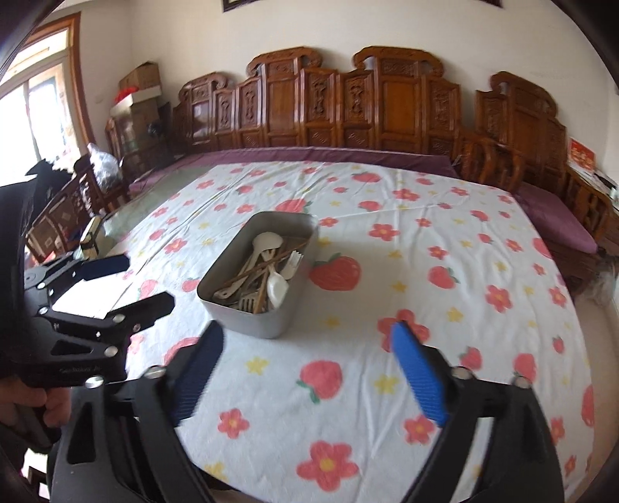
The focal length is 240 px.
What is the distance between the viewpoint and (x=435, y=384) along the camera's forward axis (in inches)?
2.66

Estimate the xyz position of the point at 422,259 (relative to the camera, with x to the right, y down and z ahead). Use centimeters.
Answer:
(18.9, -0.2, 36.3)

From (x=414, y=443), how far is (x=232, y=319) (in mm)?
248

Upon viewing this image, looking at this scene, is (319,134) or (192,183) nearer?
(192,183)

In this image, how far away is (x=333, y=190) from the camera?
56.9cm

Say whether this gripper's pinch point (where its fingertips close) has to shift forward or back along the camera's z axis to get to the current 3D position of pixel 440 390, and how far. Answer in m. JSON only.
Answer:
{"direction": "back", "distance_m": 0.065}

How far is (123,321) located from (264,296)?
8.82 inches

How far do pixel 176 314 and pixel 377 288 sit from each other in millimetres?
304

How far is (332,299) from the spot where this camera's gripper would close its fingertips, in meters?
0.198

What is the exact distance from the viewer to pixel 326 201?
1.744 feet

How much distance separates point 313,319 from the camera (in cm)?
30.1

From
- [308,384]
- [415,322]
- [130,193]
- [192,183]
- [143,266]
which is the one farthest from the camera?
[130,193]

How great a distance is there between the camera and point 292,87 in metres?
1.163

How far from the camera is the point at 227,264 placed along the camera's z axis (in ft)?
1.139

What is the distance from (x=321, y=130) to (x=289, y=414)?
1386 millimetres

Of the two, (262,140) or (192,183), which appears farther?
(262,140)

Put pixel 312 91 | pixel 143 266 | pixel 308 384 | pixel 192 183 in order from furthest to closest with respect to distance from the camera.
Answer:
1. pixel 312 91
2. pixel 192 183
3. pixel 143 266
4. pixel 308 384

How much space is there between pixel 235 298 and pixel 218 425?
0.180 m

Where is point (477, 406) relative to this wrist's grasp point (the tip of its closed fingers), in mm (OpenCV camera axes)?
(53, 10, -78)

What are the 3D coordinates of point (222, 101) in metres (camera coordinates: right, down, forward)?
(-0.613, -1.140, 1.341)

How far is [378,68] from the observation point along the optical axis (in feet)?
3.109

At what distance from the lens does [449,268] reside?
0.341 meters

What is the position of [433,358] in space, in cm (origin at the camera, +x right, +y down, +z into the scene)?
(4.9, 3.8, 8.0)

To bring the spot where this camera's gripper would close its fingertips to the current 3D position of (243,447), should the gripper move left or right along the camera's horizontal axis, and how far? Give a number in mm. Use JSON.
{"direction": "left", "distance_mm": 67}

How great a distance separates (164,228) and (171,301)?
47.7 centimetres

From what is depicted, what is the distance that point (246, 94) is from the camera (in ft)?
4.171

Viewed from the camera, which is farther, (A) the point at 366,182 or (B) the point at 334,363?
(A) the point at 366,182
